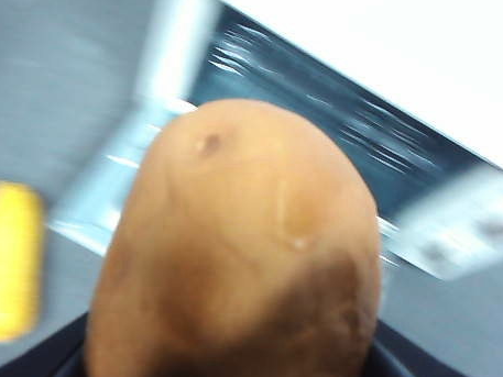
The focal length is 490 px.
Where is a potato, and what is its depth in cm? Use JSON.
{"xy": [234, 294], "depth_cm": 7.8}
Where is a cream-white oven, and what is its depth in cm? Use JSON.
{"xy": [423, 52], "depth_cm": 38.9}
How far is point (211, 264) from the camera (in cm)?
7.9
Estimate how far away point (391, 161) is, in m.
0.546
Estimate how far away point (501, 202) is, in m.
0.402
